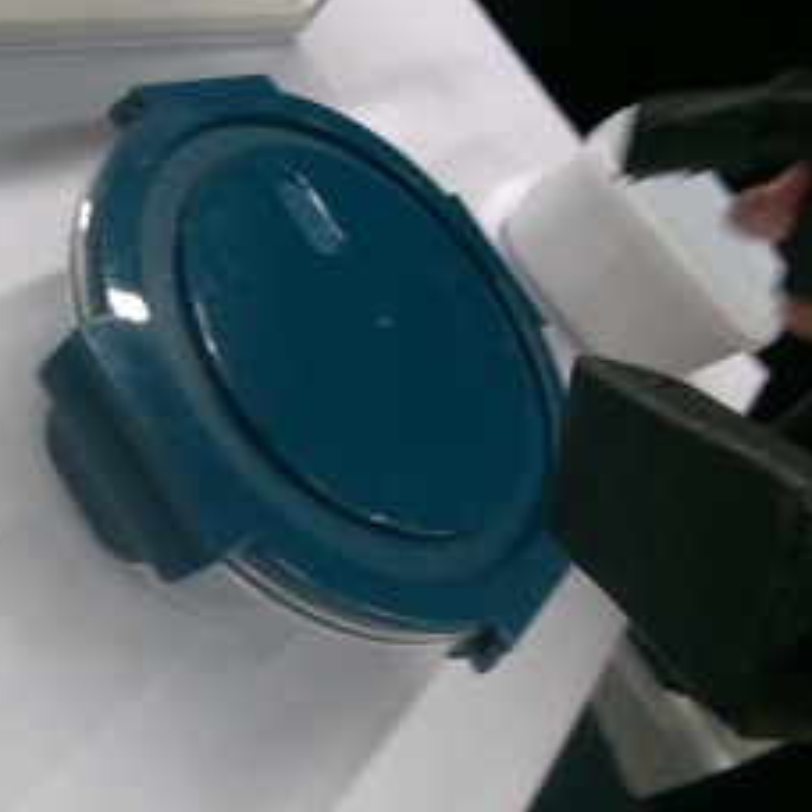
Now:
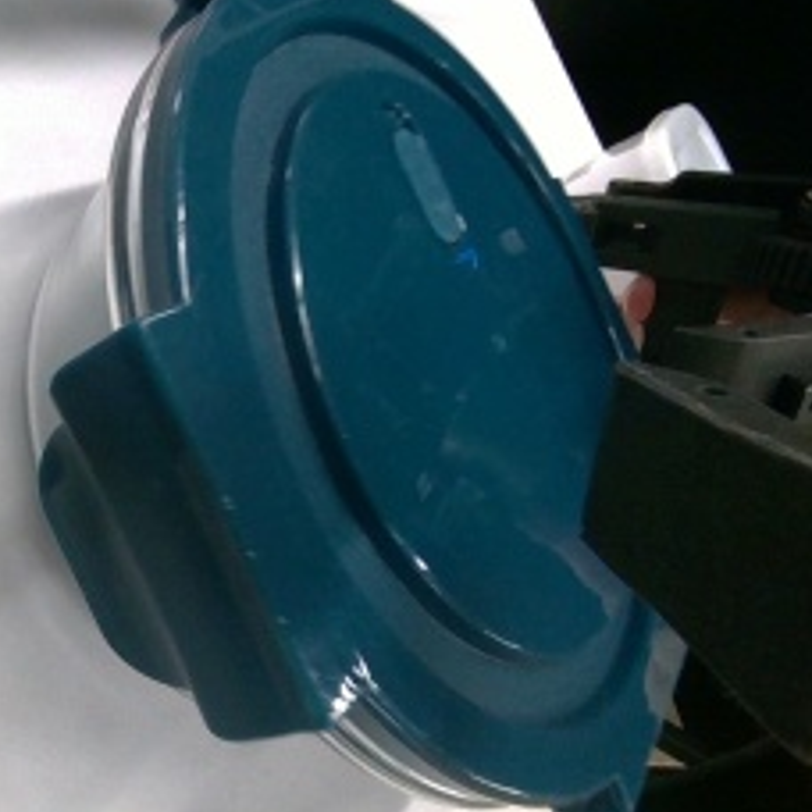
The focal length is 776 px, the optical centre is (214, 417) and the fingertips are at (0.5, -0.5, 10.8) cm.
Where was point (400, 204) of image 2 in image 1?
[283, 234]
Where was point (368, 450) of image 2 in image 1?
[260, 396]
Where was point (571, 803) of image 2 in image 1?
[463, 634]
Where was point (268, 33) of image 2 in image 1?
[170, 137]
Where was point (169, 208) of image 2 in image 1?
[97, 260]
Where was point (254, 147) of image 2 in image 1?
[162, 213]
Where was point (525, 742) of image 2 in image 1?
[421, 591]
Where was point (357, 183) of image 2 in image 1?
[245, 225]
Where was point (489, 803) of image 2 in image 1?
[397, 638]
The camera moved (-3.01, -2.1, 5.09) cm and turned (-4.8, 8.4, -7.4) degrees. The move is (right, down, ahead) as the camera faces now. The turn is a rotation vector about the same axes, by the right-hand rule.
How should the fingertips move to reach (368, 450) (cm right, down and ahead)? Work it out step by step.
Same point in image 1: (260, 396)
Lens distortion: small
Without the rotation = (260, 396) rotated by (4.8, -8.4, 7.4) degrees = (153, 329)
Shift in x = 153 − 368 = -215 px
Pixels from centre = 153 − 214 = -61 px
Depth = (focal length × move right − pixels from centre × move ahead) ÷ shift = (776 × (-3.01) − (-61) × 5.09) ÷ (-215) = (-2335.76 − (-310.49)) ÷ (-215) = -2025.27 ÷ (-215) = 9.4 cm
Right of the camera = (x − centre x) × depth ÷ focal length = (368 − 214) × 9.4 ÷ 776 = 1.9 cm
Down from the camera = (y − centre y) × depth ÷ focal length = (450 − 417) × 9.4 ÷ 776 = 0.4 cm
From the fingertips = (right, down, depth) − fingertips = (1.9, 0.4, 9.4) − (0.5, -0.5, 10.8) = (1.4, 0.9, -1.4) cm
Is that point where the fingertips would close? yes
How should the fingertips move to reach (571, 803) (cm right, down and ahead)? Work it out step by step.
Same point in image 1: (463, 634)
Lens distortion: small
Without the rotation = (463, 634) rotated by (4.8, -8.4, 7.4) degrees = (315, 581)
Shift in x = 315 − 571 = -256 px
Pixels from centre = 315 − 214 = 101 px
Depth = (focal length × move right − pixels from centre × move ahead) ÷ shift = (776 × (-3.01) − 101 × 5.09) ÷ (-256) = (-2335.76 − 514.09) ÷ (-256) = -2849.85 ÷ (-256) = 11.1 cm
Right of the camera = (x − centre x) × depth ÷ focal length = (571 − 214) × 11.1 ÷ 776 = 5.1 cm
Down from the camera = (y − centre y) × depth ÷ focal length = (803 − 417) × 11.1 ÷ 776 = 5.5 cm
From the fingertips = (right, down, depth) − fingertips = (5.1, 5.5, 11.1) − (0.5, -0.5, 10.8) = (4.6, 6.0, 0.3) cm
Is that point where the fingertips would close? no
